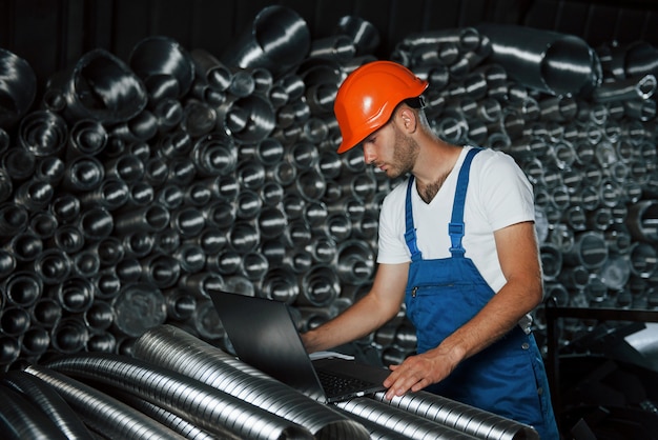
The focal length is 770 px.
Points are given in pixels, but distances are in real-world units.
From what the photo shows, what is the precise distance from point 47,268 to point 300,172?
4.08ft

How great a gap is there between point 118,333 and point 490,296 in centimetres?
186

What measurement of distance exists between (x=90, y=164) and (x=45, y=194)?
221mm

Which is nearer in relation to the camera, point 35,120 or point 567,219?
point 35,120

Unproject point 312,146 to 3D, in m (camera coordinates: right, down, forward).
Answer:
(-0.08, -0.36, 3.76)

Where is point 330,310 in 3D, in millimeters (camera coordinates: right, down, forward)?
(8, 437, 3744)

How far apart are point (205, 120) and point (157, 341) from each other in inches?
70.4

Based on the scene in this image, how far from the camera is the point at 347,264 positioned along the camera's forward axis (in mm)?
3830

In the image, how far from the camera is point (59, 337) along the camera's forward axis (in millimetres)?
3246

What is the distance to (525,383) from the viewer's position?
2.11 meters

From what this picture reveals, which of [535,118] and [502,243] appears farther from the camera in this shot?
[535,118]

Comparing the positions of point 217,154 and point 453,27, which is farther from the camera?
point 453,27

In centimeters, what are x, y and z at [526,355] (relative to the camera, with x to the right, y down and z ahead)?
(55, 37, 213)

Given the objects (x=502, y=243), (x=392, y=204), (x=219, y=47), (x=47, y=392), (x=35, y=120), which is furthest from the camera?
(x=219, y=47)

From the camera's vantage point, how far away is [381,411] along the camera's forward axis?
1545mm

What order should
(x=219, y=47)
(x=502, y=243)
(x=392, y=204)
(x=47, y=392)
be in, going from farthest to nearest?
(x=219, y=47) > (x=392, y=204) > (x=502, y=243) > (x=47, y=392)

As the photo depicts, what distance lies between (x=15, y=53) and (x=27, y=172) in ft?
2.14

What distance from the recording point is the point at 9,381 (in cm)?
188

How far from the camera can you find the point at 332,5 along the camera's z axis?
169 inches

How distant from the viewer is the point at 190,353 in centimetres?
176

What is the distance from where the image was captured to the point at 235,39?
3881 millimetres

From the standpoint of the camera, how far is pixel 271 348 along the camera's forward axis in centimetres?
167

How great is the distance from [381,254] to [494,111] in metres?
2.06
